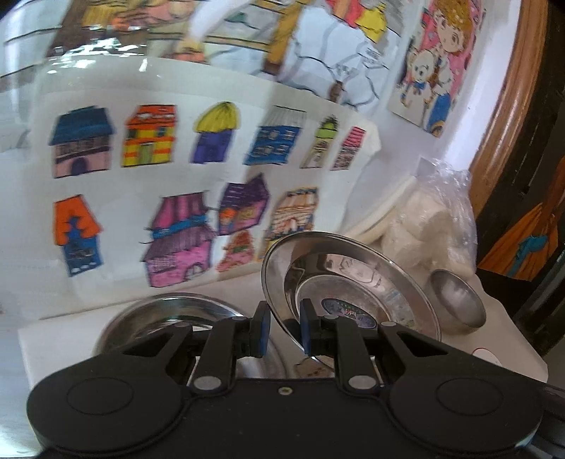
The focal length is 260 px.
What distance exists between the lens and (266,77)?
18.7 cm

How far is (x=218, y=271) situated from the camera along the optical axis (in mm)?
304

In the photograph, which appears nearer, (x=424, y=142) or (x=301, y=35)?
(x=301, y=35)

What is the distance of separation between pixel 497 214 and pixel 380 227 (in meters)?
0.545

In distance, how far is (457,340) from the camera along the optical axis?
341 millimetres

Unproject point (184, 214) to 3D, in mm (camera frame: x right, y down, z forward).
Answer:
(-93, -27, 229)

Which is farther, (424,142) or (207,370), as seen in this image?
(424,142)

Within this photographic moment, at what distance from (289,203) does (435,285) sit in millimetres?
275

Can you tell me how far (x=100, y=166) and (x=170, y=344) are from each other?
0.495ft

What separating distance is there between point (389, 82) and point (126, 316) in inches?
15.28

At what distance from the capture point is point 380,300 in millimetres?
222

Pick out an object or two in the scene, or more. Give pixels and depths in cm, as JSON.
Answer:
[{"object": "steel plate", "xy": [350, 283], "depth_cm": 22.8}]

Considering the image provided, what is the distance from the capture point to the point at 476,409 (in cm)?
4.0

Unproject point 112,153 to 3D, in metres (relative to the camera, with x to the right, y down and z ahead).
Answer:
(-0.124, -0.065, 0.152)

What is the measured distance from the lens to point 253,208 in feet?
0.912

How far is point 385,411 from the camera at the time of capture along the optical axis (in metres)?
0.048

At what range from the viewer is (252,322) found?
10.8cm

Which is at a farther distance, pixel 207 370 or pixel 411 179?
pixel 411 179
